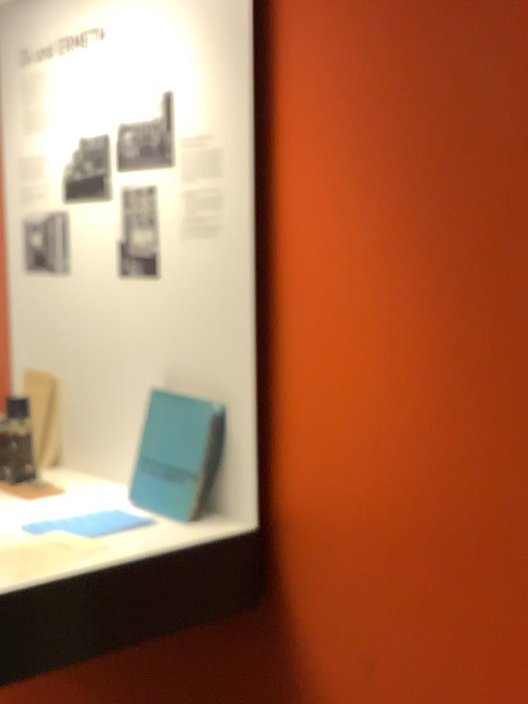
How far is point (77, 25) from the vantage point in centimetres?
223

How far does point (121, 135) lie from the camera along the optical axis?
7.05ft

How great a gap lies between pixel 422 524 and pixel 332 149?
0.63m

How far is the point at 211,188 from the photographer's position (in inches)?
75.9

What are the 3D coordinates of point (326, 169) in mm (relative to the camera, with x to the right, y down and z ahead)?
(104, -305, 1747)

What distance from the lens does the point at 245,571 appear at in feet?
6.26

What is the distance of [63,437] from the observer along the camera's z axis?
242 cm

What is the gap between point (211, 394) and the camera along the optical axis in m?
1.98

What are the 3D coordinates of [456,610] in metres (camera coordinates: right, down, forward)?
(0.30, 0.40, 1.62)

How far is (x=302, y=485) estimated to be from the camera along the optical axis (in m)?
1.85

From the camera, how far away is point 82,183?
7.51 ft

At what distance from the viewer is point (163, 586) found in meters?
1.78

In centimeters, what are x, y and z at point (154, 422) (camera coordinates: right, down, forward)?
(-21, 14, 201)
